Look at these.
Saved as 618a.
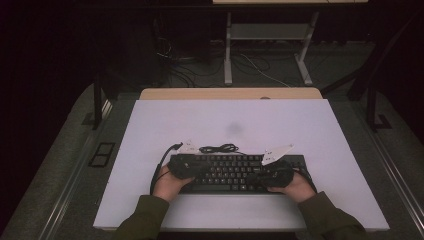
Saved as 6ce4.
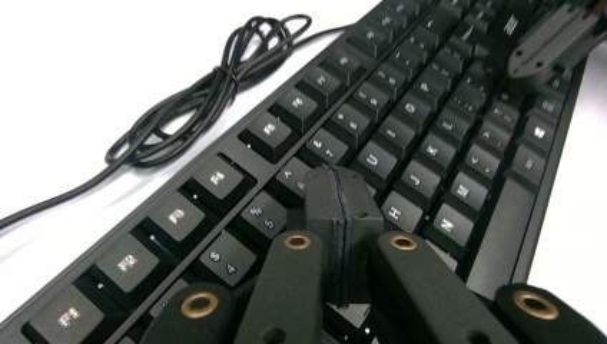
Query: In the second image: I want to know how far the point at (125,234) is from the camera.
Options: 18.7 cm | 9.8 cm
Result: 9.8 cm
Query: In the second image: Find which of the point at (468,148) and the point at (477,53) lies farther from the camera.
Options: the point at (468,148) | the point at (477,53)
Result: the point at (477,53)
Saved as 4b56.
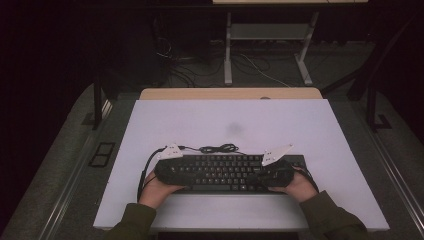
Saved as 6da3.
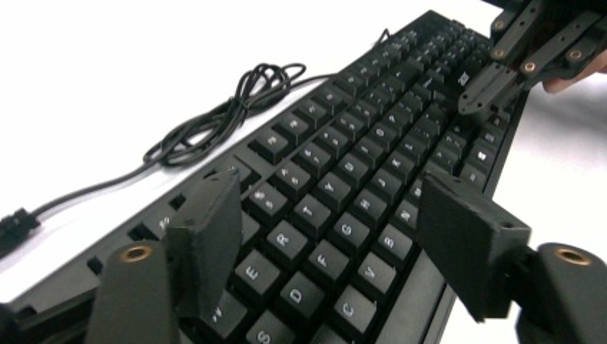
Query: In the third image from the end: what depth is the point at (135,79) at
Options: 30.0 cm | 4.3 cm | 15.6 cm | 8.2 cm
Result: 15.6 cm
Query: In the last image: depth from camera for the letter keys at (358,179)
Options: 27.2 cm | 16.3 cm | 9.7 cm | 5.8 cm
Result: 16.3 cm
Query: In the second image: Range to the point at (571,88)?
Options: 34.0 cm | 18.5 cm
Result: 18.5 cm
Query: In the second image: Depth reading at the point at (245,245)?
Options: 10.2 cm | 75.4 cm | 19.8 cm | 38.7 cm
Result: 10.2 cm
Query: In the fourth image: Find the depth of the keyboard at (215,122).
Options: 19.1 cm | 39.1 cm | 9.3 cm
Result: 19.1 cm
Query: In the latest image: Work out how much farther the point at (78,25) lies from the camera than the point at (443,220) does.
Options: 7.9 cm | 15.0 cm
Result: 15.0 cm
